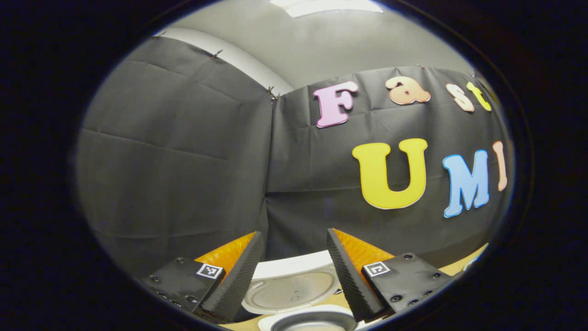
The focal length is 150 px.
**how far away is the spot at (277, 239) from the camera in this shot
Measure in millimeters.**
Estimated at 766 millimeters.

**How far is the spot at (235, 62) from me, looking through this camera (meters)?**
Maybe 1.394 meters.

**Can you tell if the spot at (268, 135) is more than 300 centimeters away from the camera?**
no

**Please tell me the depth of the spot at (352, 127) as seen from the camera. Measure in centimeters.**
Roughly 69.1 centimeters.

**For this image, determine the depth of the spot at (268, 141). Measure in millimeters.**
Maybe 1029 millimeters.

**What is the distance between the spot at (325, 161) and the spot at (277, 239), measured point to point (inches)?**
approx 22.9 inches

